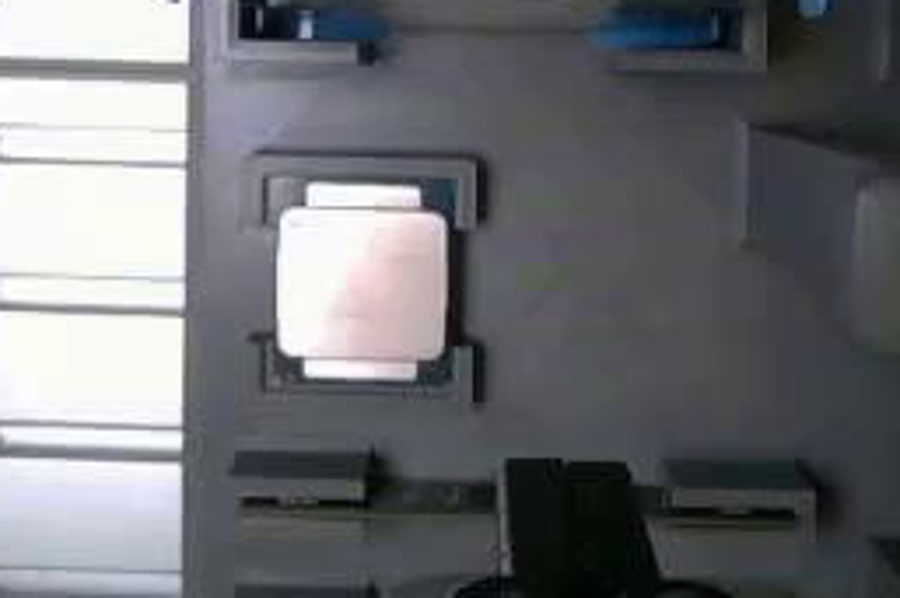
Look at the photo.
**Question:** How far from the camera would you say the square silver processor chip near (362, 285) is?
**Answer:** About 34 centimeters

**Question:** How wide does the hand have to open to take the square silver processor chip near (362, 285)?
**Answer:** About 4 centimeters

